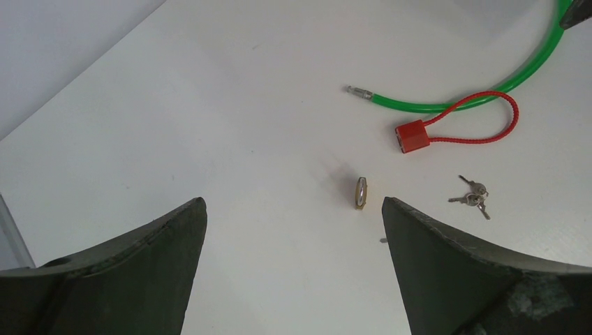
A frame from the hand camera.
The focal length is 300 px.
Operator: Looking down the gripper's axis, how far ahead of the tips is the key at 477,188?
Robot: 122 millimeters
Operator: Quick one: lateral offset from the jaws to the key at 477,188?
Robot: right: 213 millimeters
